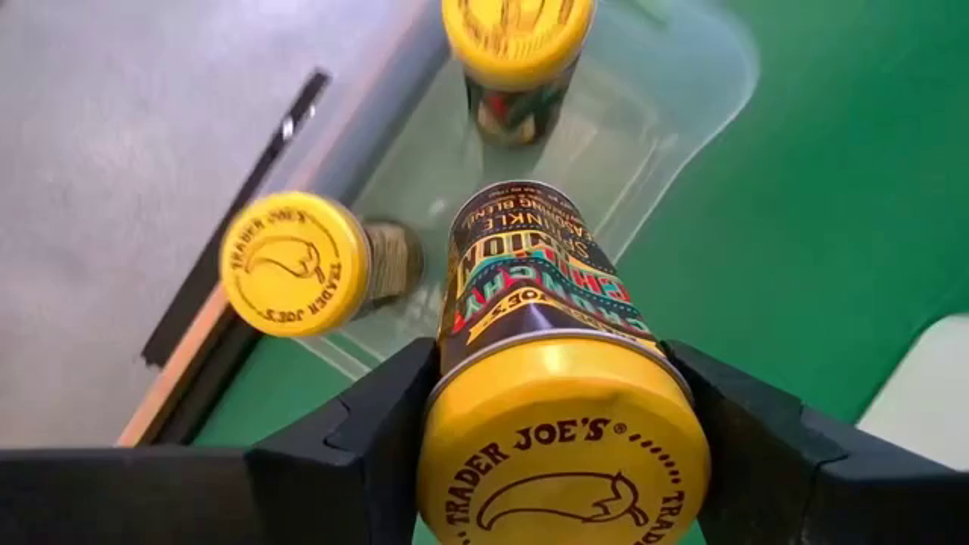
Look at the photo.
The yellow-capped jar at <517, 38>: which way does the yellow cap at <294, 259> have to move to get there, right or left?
right
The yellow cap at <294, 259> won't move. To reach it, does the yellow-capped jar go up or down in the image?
down
